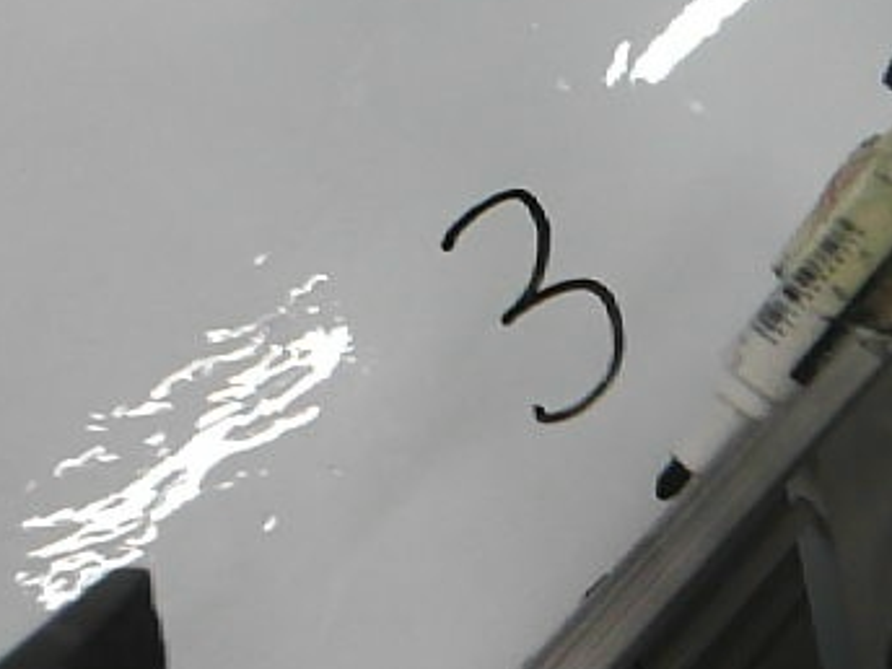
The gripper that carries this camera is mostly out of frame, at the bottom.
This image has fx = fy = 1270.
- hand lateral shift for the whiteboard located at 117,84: 3.8 in to the left.
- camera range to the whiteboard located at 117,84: 12.4 in.
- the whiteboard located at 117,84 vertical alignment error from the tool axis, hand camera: 0.5 in up.
